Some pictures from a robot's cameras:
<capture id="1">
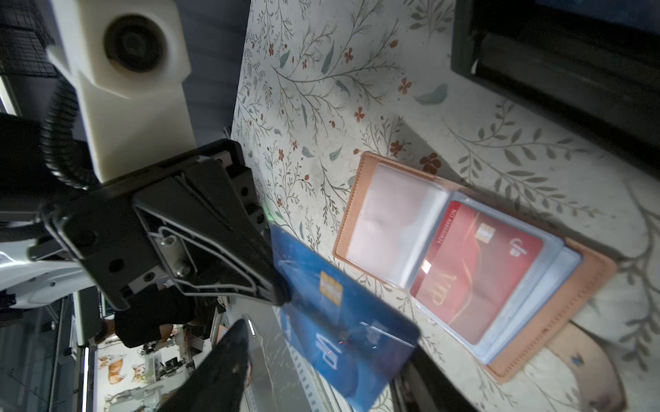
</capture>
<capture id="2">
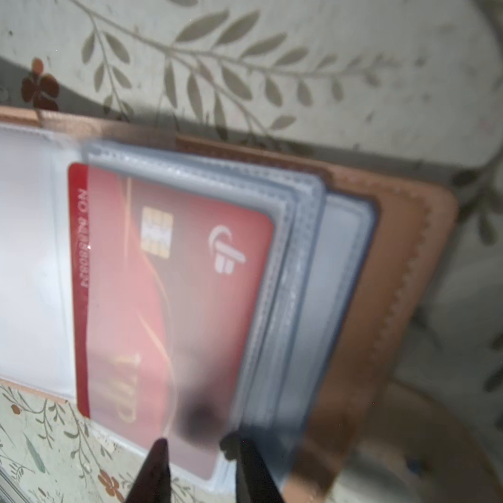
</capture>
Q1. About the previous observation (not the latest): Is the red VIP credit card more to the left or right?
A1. right

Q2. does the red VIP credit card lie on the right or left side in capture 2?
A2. left

